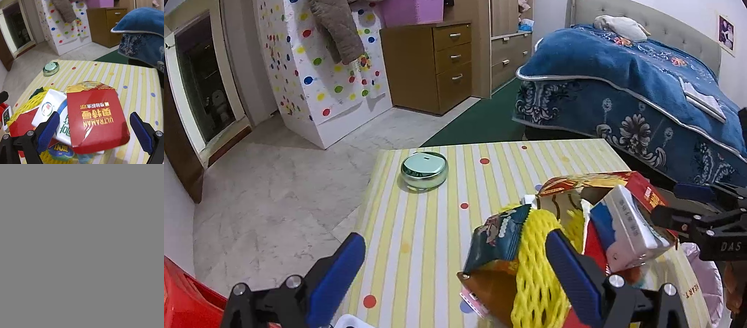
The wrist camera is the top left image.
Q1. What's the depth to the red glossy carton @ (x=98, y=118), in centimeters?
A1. Approx. 12.2 centimeters

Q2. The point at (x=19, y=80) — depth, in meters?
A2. Approx. 1.307 meters

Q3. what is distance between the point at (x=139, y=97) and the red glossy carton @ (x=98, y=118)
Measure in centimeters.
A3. Approx. 14.9 centimeters

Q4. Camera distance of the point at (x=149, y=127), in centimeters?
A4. Approx. 6.5 centimeters

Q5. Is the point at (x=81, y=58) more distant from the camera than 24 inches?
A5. Yep

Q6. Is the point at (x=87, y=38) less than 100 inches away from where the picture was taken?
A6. Yep

